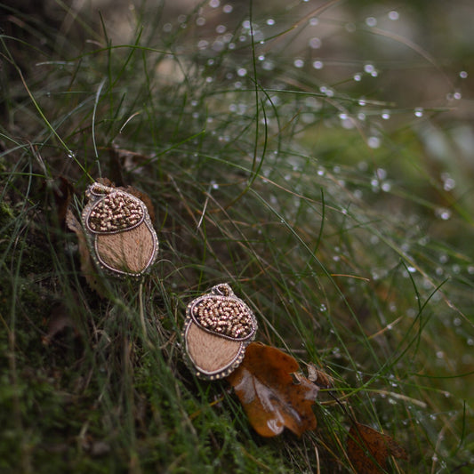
Can you tell how far the curled dry leaf at (274, 391) is from the camera in cm?
Somewhere near 25.9 centimetres.
